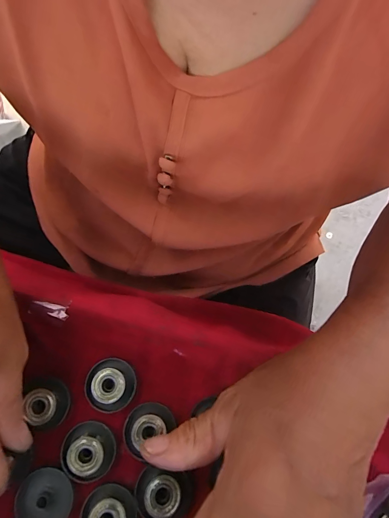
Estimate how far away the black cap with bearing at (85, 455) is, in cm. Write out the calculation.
Endpoints: (88, 421), (88, 482)
Physical span ≈ 3.7 cm
Apparent span = 482 - 421 = 61 px
Focal length ≈ 310 px
Depth = focal length × physical span / apparent span = 310 × 3.7 / 61 = 18.8 cm
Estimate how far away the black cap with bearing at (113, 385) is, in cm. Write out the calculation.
Endpoints: (110, 358), (110, 412)
Physical span ≈ 3.6 cm
Apparent span = 412 - 358 = 54 px
Depth = focal length × physical span / apparent span = 310 × 3.6 / 54 = 20.7 cm
